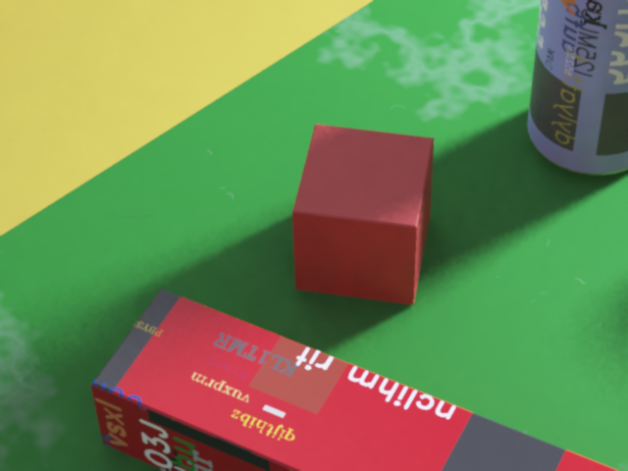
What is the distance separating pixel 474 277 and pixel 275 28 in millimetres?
1230

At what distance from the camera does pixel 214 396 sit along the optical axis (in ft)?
1.907

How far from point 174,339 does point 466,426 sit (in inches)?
4.23

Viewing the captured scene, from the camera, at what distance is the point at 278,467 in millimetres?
565

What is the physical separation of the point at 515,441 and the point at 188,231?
0.178 metres

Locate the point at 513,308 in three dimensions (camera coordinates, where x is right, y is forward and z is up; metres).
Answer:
(0.076, 0.652, -0.028)

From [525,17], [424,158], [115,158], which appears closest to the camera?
[424,158]

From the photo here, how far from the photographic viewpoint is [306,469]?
56.1cm

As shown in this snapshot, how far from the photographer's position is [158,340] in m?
0.598

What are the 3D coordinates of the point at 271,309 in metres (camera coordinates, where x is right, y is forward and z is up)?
(-0.016, 0.654, -0.028)

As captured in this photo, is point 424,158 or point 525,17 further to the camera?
point 525,17

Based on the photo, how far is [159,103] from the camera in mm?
1791

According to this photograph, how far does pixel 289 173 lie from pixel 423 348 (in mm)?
104

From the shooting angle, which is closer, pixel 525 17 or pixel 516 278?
pixel 516 278

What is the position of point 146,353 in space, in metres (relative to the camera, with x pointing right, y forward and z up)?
(-0.058, 0.594, -0.041)

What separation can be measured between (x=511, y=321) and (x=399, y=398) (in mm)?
86

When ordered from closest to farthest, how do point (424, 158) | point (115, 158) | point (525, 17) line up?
point (424, 158)
point (525, 17)
point (115, 158)

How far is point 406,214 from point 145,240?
0.115 m

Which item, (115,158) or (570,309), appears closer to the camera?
(570,309)

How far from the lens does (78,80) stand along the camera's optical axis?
1816 millimetres

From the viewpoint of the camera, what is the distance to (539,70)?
67.3 cm

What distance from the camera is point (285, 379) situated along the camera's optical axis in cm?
58.6

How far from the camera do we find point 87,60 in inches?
72.31
